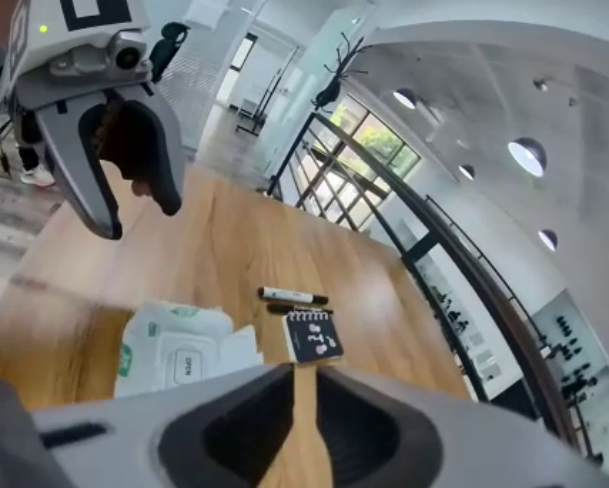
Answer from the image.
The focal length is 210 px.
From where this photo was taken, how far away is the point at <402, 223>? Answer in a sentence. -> The point at <402, 223> sits 6.38 metres from the camera.
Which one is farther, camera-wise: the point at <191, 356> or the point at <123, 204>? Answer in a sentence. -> Between the point at <191, 356> and the point at <123, 204>, the one lying at greater depth is the point at <123, 204>.
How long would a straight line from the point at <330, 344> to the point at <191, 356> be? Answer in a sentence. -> The point at <191, 356> lies at a distance from the point at <330, 344> of about 0.23 metres.
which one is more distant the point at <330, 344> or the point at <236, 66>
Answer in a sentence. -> Comparing how far the point at <330, 344> and the point at <236, 66> are from the camera, the farther is the point at <236, 66>.
